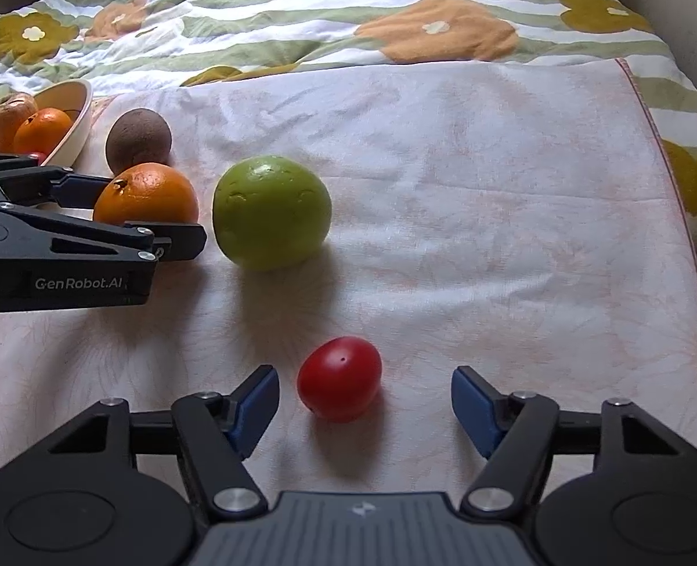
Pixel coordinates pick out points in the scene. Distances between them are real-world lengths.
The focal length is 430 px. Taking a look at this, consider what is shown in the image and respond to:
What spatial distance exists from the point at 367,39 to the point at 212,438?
2.437ft

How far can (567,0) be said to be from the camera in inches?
27.50

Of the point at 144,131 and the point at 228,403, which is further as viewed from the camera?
the point at 144,131

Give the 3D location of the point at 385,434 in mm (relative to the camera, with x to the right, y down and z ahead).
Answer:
(14, 60, 164)

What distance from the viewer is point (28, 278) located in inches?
4.32

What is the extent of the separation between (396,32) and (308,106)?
0.511 meters

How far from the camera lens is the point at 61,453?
0.067 metres

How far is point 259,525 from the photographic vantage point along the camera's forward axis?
53 mm

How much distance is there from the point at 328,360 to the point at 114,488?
0.108 metres

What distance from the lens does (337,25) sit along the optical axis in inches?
28.17

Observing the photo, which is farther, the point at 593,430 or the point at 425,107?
the point at 425,107

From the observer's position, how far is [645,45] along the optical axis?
0.526 meters

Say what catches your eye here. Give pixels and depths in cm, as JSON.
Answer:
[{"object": "striped flower quilt", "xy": [357, 26], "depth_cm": 70.6}, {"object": "pale cloth", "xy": [473, 206], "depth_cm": 21.5}, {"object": "red cherry tomato", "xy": [339, 377], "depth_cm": 15.5}]

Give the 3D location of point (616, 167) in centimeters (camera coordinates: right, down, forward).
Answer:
(15.5, -6.7, 21.0)

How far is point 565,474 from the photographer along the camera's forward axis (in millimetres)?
129

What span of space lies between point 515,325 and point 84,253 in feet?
0.576

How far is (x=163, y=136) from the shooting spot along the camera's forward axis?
0.841ft

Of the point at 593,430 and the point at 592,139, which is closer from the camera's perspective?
the point at 593,430
